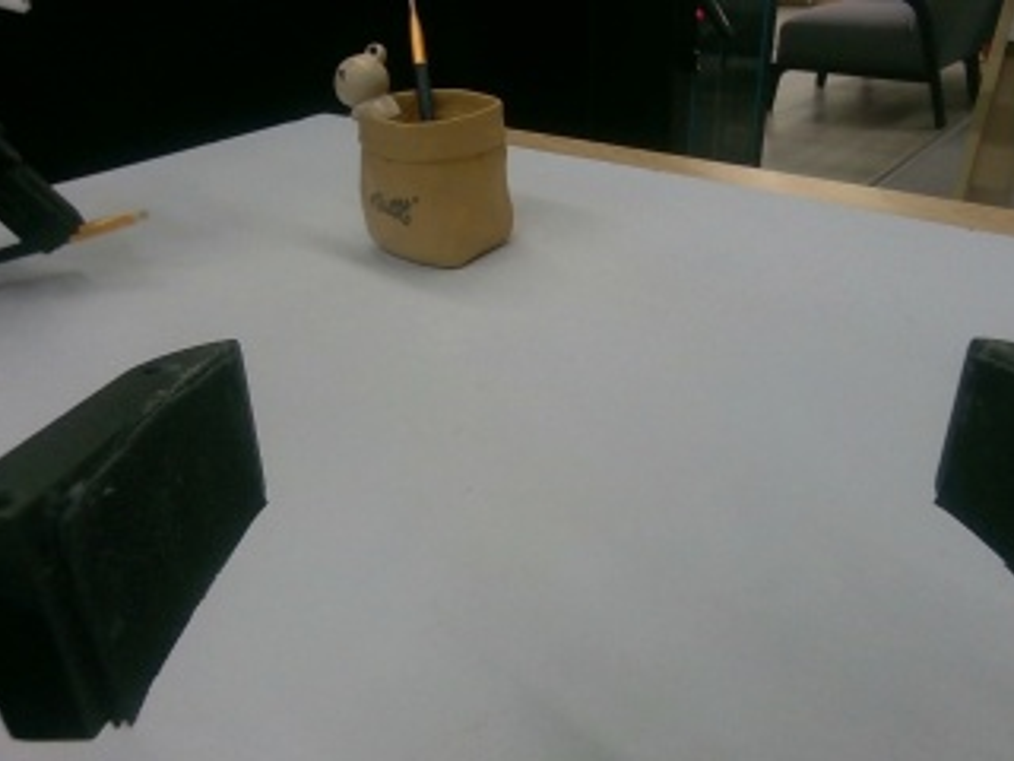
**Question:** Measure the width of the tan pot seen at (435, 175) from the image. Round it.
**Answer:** About 8 cm across.

